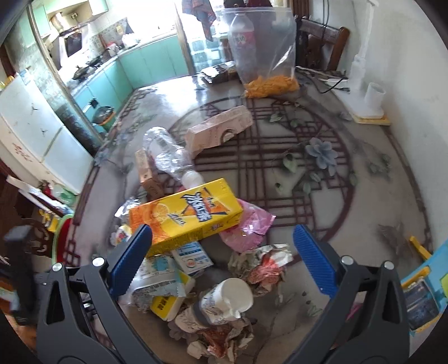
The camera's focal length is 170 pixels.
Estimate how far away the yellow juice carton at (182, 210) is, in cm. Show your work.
Actual size ≈ 6.1 cm
Opposite edges: (176, 192), (192, 241)
Size in the image = √((192 − 176)² + (241 − 192)²) = 52 px
Depth = focal length × actual size ÷ size in the image = 170 × 6.1 ÷ 52 = 19.9 cm
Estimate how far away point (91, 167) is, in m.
0.41
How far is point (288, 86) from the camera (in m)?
0.40
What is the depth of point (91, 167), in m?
0.41
